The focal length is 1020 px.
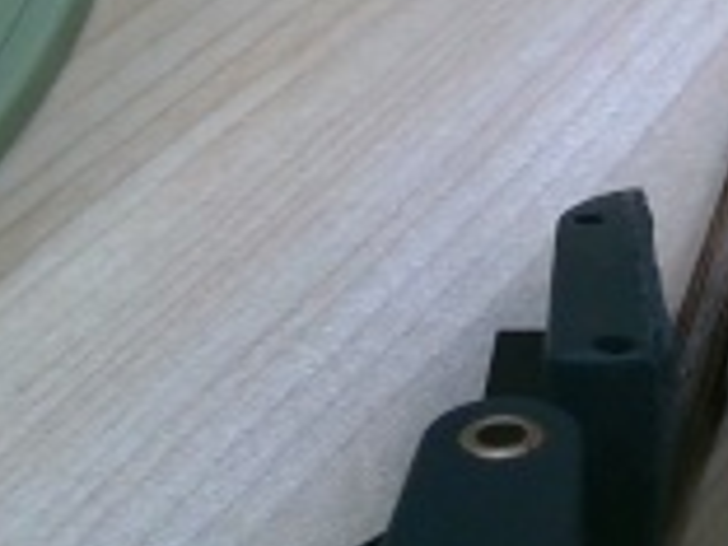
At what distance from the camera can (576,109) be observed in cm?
12.5

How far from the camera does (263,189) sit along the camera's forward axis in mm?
128

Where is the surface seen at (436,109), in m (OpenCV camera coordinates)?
(0.009, -0.021, 0.129)

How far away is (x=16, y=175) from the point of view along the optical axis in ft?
0.444

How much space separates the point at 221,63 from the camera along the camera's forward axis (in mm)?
138

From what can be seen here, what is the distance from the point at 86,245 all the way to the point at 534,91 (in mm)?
57

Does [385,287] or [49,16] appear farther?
[49,16]

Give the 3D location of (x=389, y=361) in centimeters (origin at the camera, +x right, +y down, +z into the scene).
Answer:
(0.3, 1.0, 11.5)

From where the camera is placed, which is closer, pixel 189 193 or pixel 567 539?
pixel 567 539

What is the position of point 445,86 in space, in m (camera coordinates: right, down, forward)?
(0.011, -0.024, 0.130)

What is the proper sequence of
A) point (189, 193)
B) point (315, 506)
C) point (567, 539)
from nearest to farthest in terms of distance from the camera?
point (567, 539) → point (315, 506) → point (189, 193)

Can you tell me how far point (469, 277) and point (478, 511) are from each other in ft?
0.183

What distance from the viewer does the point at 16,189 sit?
0.134 meters

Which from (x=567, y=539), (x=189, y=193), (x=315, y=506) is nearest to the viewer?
(x=567, y=539)

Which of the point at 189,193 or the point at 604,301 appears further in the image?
the point at 189,193

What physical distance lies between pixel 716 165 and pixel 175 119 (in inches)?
2.68

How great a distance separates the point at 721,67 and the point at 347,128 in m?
0.048

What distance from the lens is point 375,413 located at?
11.3 cm

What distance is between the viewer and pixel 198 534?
11.1cm

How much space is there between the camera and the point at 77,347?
12.3cm

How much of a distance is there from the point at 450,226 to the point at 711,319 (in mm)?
37

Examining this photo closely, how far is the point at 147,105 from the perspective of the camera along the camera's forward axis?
137mm
